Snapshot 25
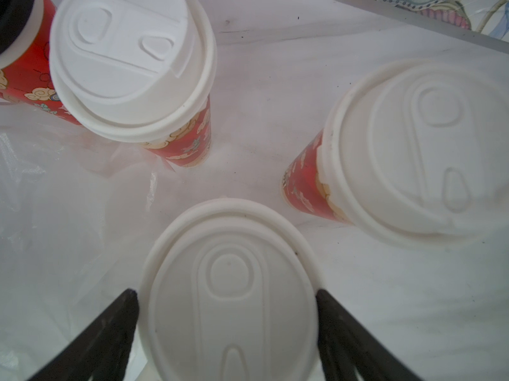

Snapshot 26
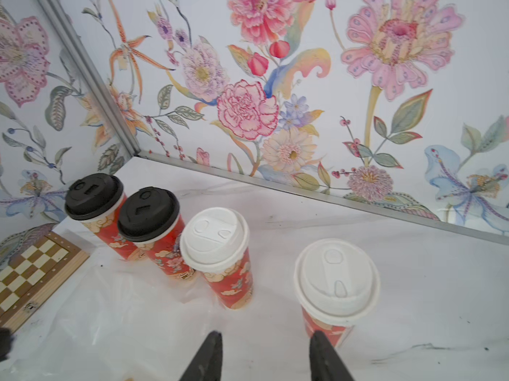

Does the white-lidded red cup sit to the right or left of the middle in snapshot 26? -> right
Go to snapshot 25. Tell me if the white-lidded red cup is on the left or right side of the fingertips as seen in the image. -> right
